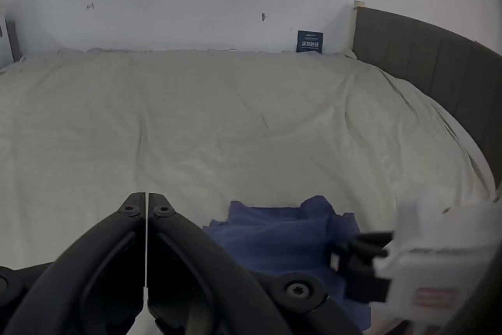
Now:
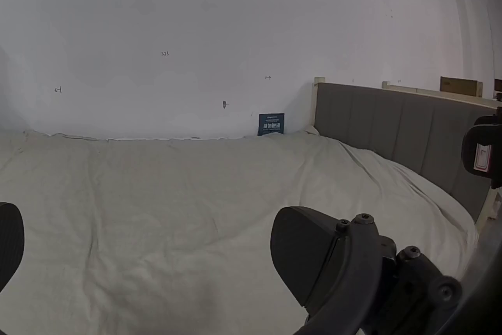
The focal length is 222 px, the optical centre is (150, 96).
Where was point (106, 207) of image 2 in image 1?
[152, 104]
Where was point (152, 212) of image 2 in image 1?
[200, 107]
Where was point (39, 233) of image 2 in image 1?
[83, 132]
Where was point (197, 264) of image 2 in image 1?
[252, 156]
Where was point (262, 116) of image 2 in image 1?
[301, 33]
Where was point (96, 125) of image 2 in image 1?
[132, 38]
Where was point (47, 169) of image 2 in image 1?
[86, 77]
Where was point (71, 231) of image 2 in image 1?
[117, 127]
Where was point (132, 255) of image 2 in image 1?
[184, 146]
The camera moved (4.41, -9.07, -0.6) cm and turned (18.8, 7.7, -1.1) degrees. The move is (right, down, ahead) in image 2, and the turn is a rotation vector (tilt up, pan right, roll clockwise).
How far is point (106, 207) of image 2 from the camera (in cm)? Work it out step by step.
In image 1: (152, 104)
Lens distortion: too large to triangulate
Depth ≈ 52.2 cm
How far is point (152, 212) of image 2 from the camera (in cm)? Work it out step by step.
In image 1: (200, 107)
Lens distortion: too large to triangulate
Depth ≈ 50.8 cm
